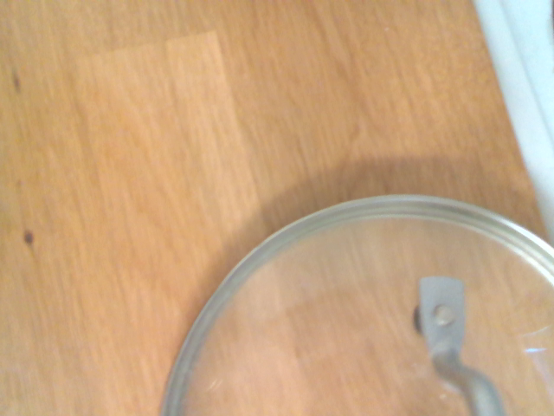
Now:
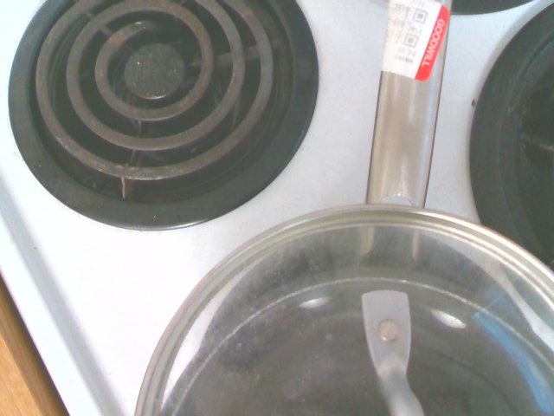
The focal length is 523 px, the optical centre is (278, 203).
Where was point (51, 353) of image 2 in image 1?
out of view
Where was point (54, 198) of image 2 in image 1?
out of view
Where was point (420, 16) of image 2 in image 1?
out of view
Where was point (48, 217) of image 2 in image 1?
out of view
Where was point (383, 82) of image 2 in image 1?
out of view
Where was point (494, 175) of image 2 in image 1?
out of view
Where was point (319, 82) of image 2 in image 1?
out of view
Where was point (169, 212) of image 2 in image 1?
out of view
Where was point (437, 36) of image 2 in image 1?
out of view
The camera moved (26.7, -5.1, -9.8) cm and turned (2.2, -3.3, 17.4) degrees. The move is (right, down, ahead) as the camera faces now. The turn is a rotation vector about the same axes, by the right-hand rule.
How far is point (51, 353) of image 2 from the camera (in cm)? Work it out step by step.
In image 1: out of view, so can't triangulate
Depth by eye ≈ 29.3 cm
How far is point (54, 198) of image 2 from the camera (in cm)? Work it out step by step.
In image 1: out of view, so can't triangulate
Depth by eye ≈ 31.5 cm
